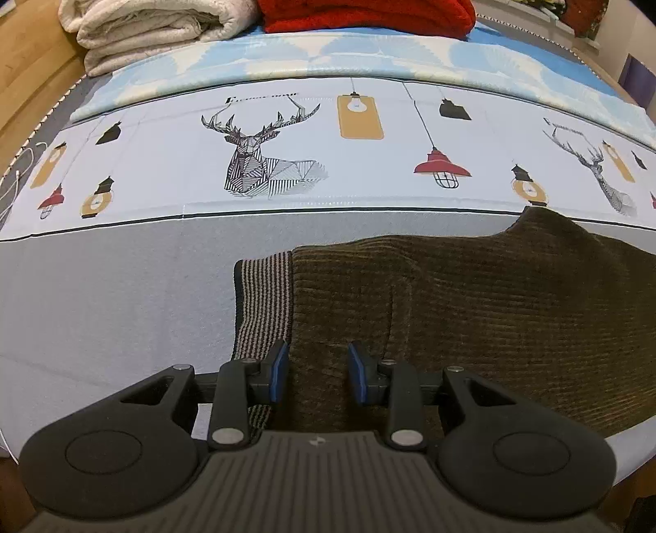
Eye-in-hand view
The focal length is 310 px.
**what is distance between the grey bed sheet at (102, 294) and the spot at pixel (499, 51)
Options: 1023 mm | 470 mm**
1023 mm

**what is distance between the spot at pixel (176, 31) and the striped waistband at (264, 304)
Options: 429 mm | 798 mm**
798 mm

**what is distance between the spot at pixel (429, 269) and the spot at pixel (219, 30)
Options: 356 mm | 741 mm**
741 mm

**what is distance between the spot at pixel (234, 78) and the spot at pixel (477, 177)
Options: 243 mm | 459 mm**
459 mm

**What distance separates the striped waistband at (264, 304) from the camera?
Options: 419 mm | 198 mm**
198 mm

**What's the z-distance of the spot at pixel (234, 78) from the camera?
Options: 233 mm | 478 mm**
478 mm

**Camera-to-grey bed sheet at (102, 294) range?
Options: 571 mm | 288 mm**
288 mm

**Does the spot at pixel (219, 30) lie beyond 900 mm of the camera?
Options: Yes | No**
No

